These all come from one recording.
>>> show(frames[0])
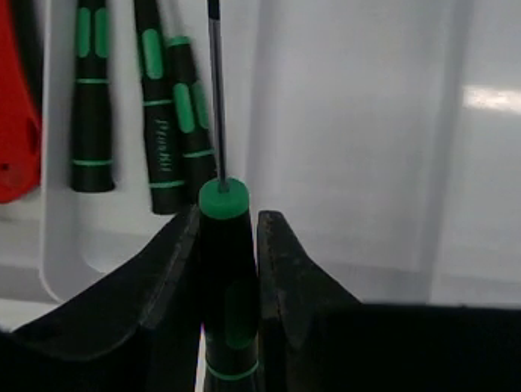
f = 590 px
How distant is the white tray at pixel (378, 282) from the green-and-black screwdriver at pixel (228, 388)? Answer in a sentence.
The real-world distance between the green-and-black screwdriver at pixel (228, 388) and the white tray at pixel (378, 282) is approximately 5.4 inches.
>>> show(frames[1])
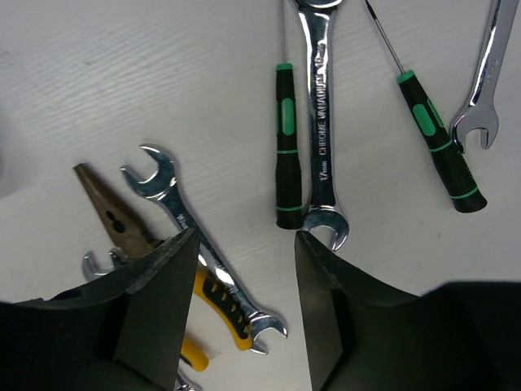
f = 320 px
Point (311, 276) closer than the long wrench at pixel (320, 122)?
Yes
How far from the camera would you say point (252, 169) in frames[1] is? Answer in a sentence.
The depth of point (252, 169) in frames[1] is 7.9 inches.
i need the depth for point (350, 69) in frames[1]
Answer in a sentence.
Looking through the camera, point (350, 69) in frames[1] is about 7.3 inches away.
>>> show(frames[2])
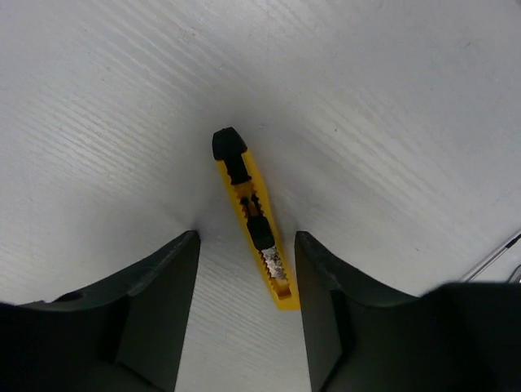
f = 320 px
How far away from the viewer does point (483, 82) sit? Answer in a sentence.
Point (483, 82) lies at roughly 5.1 inches from the camera.
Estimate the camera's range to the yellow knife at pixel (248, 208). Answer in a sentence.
The camera sees the yellow knife at pixel (248, 208) at a depth of 5.5 inches.
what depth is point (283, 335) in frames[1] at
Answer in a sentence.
Point (283, 335) in frames[1] appears at a camera distance of 9.4 inches.
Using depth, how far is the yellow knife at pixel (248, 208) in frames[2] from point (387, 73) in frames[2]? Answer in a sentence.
The yellow knife at pixel (248, 208) in frames[2] and point (387, 73) in frames[2] are 3.1 inches apart.
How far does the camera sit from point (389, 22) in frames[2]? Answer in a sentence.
Judging by eye, point (389, 22) in frames[2] is 4.6 inches from the camera.
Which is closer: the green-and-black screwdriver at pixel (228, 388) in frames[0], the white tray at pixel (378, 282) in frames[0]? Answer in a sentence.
Looking at the green-and-black screwdriver at pixel (228, 388) in frames[0] and the white tray at pixel (378, 282) in frames[0], the camera sits closer to the green-and-black screwdriver.
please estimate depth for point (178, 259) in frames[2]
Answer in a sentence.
From the lens, point (178, 259) in frames[2] is about 4.3 inches away.
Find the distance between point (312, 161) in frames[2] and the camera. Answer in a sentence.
From where the picture was taken, point (312, 161) in frames[2] is about 5.4 inches away.
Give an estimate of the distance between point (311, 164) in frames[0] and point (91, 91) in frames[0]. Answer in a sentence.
A straight line from point (311, 164) in frames[0] to point (91, 91) in frames[0] would be 3.9 inches long.
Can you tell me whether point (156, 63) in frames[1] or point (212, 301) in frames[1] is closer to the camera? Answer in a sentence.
In the comparison between point (156, 63) in frames[1] and point (212, 301) in frames[1], the closer to the camera is point (156, 63) in frames[1].
